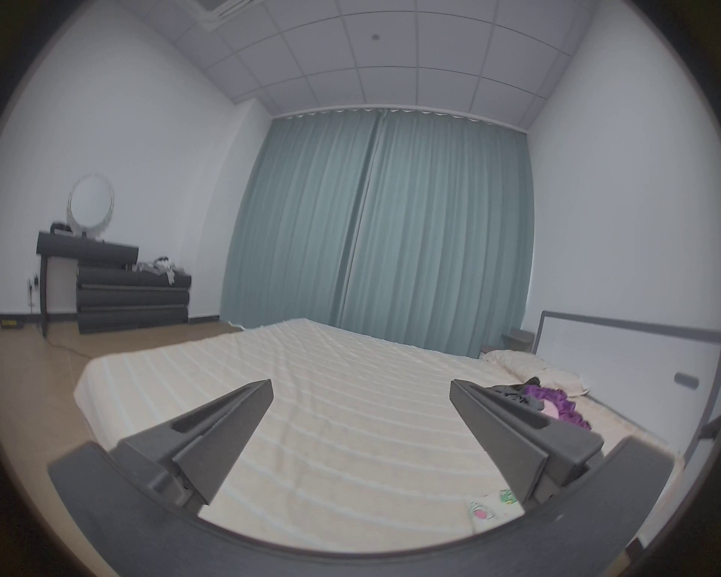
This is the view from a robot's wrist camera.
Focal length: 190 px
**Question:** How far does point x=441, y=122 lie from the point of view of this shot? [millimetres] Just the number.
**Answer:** 1672

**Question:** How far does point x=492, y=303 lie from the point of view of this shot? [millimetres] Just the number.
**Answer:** 1593

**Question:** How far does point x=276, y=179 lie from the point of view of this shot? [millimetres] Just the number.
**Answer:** 2030

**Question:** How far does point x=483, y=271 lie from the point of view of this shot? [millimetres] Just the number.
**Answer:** 1584

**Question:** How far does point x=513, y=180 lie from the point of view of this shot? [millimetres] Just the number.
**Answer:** 1515

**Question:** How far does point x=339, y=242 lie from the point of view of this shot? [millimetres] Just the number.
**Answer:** 1834

